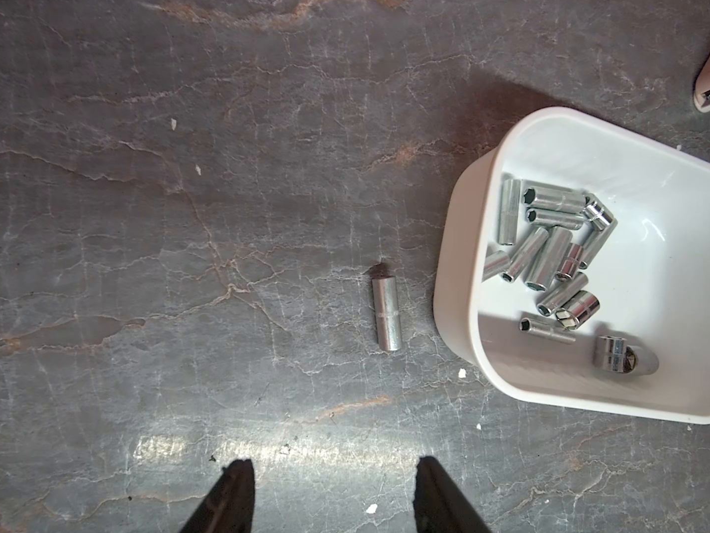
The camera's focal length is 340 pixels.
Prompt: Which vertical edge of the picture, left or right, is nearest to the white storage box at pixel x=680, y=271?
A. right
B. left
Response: A

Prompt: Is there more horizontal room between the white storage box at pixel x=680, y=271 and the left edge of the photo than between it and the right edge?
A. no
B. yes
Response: B

